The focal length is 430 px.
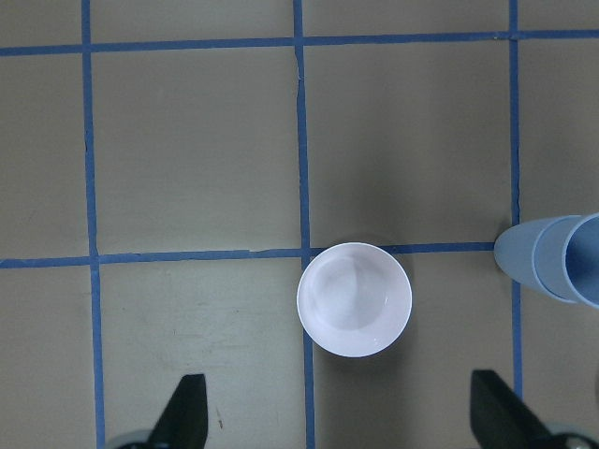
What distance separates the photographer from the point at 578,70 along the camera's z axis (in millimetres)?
492

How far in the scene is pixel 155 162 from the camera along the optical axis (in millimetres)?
491

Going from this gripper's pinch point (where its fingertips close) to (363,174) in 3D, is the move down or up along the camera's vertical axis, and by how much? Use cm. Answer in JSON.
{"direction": "up", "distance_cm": 11.6}

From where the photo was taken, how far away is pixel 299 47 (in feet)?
1.610

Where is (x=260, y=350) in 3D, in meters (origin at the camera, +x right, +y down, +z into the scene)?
(-0.047, 0.142, 0.496)

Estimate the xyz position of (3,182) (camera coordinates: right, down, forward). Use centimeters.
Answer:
(-33.9, -4.9, 49.0)

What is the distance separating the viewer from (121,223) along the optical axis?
0.493 m

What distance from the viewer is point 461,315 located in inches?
19.57

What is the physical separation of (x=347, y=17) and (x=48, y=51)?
34.0 cm

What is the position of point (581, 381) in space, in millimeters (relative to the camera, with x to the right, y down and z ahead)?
(323, 179, 499)

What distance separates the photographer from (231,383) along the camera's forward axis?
0.497 m

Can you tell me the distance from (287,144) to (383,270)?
17.7cm

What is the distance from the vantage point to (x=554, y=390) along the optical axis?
499 mm

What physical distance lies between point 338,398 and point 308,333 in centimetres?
8.2

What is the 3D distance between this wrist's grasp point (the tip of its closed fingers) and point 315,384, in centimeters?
35.9

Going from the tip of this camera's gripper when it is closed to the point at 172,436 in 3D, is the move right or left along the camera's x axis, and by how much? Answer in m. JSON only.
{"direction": "left", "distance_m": 0.046}

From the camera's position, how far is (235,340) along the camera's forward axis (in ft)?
1.627

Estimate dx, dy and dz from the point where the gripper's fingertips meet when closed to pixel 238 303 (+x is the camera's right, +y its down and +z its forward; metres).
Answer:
(-0.085, 0.031, 0.335)

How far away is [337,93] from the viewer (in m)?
0.491

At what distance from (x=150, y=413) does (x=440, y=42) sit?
0.537 metres

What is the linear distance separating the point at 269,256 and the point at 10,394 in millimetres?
336

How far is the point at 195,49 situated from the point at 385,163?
0.250 meters
